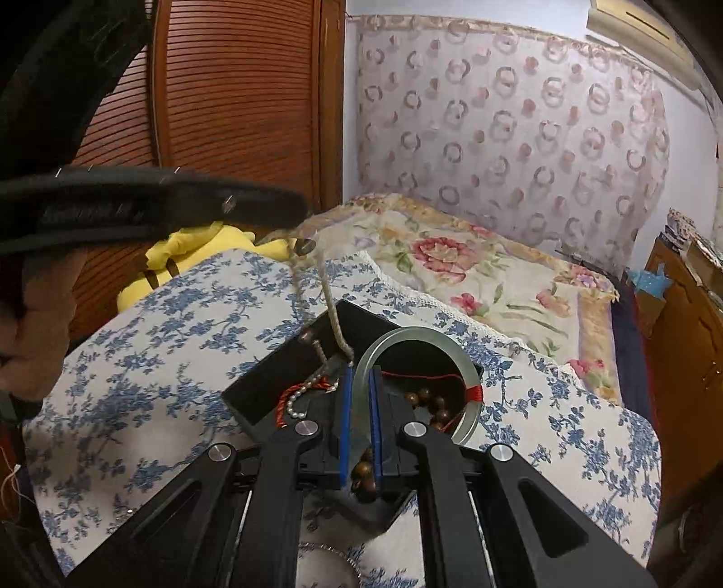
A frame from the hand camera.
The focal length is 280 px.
what is distance of the spot at pixel (175, 388) to the camera
In millimetres, please.
Answer:
217mm
is the spot at pixel (431, 108) further away than 1000mm from cam
Answer:
yes
what is distance of the spot at pixel (429, 144) to the camera
In millimetres, please.
Answer:
1695mm
Say the depth of the spot at pixel (554, 433). In millimetres, please.
Answer:
183mm
Now determine: the spot at pixel (189, 120) or the spot at pixel (158, 448), which is farther from the camera?
Answer:
the spot at pixel (189, 120)
How much distance separates the camera from the spot at pixel (540, 244), in millimetres?
Answer:
1630mm
